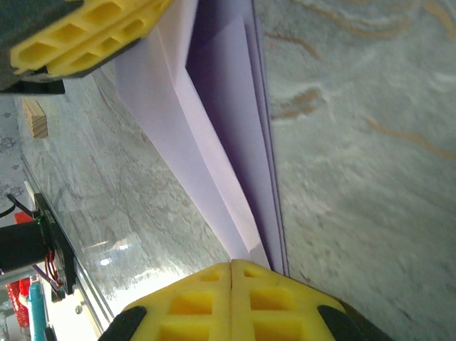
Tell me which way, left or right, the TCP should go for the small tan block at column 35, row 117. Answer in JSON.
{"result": "left"}
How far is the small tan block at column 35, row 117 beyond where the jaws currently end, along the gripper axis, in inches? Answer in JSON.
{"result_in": 9.6}
